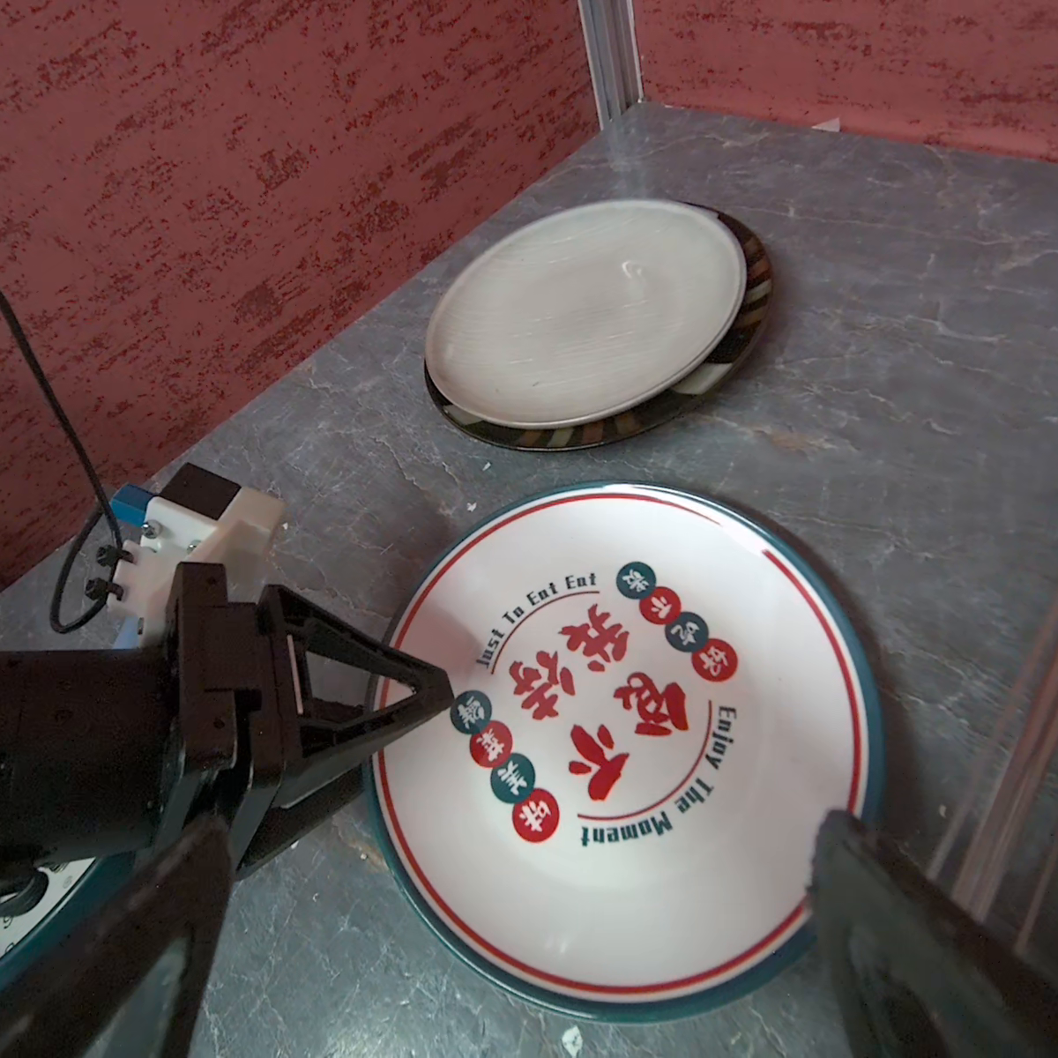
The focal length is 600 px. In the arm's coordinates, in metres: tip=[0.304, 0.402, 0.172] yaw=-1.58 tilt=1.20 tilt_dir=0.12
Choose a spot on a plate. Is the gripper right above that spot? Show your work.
Plate: pixel (601, 813)
Where the gripper would land: (644, 959)
Error right in the picture ≈ -0.011 m
Error up in the picture ≈ 0.045 m
Picture right, in the arm's axes = (cos(yaw), sin(yaw)) = (cos(-1.58), sin(-1.58)) = (-0.009, -1.000)
Picture up, in the arm's axes = (-sin(yaw), cos(yaw)) = (1.000, -0.009)
Move = error right * picture right + error up * picture up = -0.011 * (-0.009, -1.000) + 0.045 * (1.000, -0.009) = (0.045, 0.011) m
Target = tip + move = (0.304, 0.402) + (0.045, 0.011) = (0.349, 0.413) m
Distance to move = sqrt(0.045^2 + 0.011^2) = 0.046 m
Lined up (within 0.02 m)? 0.046 >= 0.02, so no
